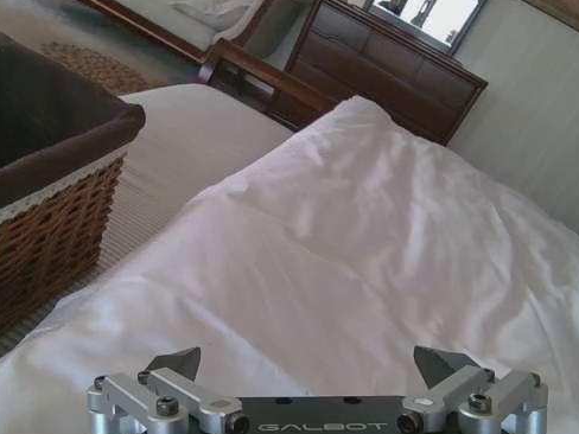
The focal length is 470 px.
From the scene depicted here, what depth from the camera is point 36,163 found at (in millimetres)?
357

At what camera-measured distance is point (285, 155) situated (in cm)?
72.5

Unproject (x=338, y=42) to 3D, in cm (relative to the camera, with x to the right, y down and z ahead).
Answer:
(29.7, -105.4, 290.3)

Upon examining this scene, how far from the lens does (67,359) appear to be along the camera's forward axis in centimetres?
24.3

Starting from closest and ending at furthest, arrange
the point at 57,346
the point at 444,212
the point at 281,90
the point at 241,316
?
the point at 57,346 < the point at 241,316 < the point at 444,212 < the point at 281,90

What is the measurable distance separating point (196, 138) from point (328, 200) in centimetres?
59.8

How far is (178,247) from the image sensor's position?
0.37 m

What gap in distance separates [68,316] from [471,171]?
133.7cm

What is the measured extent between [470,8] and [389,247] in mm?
2961

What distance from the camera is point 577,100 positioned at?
3.12 meters

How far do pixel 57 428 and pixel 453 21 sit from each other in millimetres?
3418

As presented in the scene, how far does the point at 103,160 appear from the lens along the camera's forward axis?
18.25 inches

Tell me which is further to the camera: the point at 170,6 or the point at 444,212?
the point at 170,6

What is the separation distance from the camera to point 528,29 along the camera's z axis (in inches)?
120.58

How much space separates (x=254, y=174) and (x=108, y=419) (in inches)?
18.28

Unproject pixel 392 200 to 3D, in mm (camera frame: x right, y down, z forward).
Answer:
(177, -27, 814)

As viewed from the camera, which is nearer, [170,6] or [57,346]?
[57,346]

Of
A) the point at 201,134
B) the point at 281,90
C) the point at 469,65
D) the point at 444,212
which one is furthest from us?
the point at 469,65

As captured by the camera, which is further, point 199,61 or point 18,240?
point 199,61

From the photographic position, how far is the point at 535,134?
324.2 centimetres

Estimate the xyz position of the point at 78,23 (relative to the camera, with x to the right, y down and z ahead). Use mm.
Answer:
(-1352, -1242, 3052)

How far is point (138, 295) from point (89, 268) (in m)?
0.31

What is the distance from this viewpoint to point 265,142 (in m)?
1.37
